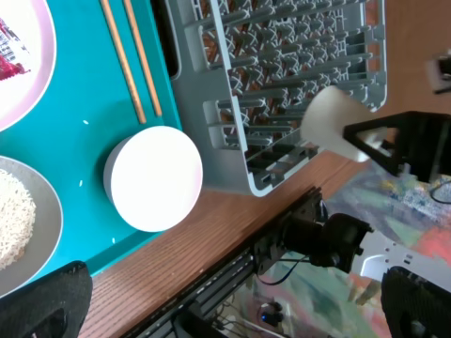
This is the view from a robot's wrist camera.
1. Should a planner that only sees the right half of the picture be able to grasp the pale grey bowl at (12, 277)?
A) yes
B) no
B) no
2. Would lifting the pale grey bowl at (12, 277) straight up in the picture leave it on the right side of the image?
A) yes
B) no
B) no
